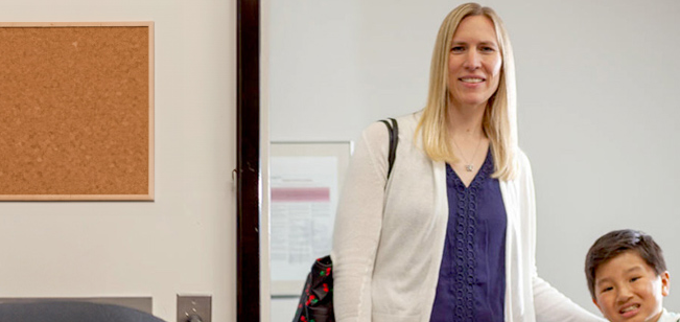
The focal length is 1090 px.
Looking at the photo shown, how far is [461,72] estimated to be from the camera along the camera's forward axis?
2.18 m

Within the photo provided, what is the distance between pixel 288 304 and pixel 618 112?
4.24 ft

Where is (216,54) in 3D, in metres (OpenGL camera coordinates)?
(-0.27, 0.23, -2.39)

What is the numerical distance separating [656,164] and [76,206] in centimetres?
210

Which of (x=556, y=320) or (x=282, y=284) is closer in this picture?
(x=556, y=320)

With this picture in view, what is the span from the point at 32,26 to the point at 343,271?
34.2 inches

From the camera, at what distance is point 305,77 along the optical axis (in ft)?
11.9

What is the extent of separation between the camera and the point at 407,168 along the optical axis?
218cm

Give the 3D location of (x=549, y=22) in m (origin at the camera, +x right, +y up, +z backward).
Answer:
(0.72, 0.47, -3.69)

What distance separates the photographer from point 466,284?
7.03ft

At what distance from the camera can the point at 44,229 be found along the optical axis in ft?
7.76

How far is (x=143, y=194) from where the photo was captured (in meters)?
2.37

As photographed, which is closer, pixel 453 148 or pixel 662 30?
pixel 453 148

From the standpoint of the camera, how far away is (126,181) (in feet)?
7.79

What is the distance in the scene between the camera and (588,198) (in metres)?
3.66

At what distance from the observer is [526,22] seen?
368 centimetres

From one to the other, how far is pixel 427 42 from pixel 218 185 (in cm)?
146

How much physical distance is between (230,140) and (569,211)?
1644 mm

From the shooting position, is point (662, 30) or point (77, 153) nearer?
point (77, 153)

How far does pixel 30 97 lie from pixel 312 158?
4.39 feet

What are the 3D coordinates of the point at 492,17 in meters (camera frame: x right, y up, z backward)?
(0.31, 0.29, -2.20)
